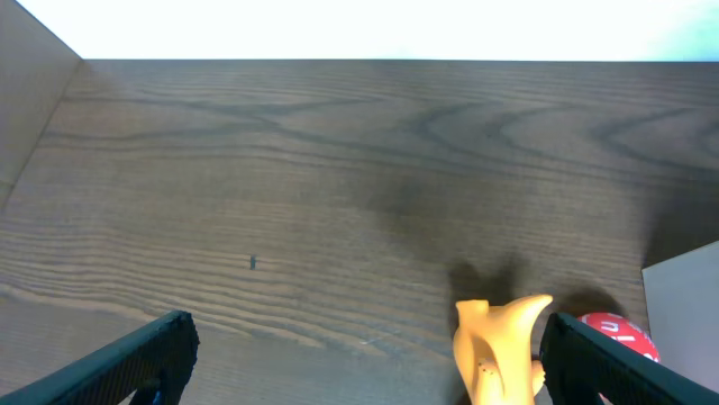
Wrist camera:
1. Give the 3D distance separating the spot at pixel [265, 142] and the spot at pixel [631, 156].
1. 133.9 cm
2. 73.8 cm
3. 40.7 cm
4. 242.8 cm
3.
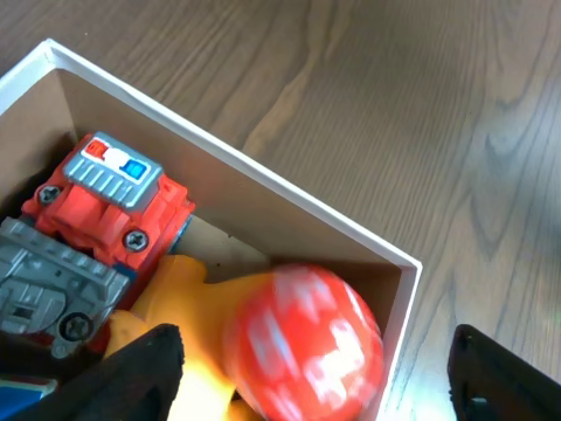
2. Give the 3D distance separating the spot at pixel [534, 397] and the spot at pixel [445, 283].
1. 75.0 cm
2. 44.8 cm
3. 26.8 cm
3.
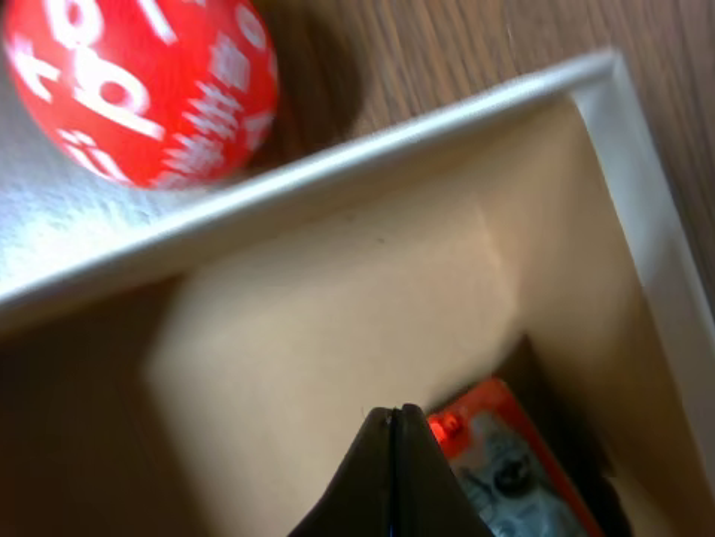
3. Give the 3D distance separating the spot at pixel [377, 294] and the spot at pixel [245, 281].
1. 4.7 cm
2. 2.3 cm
1.
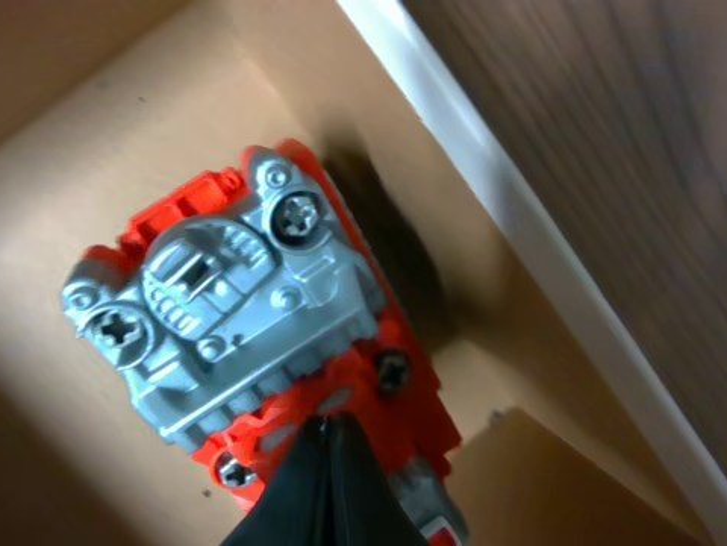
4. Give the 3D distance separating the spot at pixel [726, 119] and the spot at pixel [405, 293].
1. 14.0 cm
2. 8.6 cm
1.
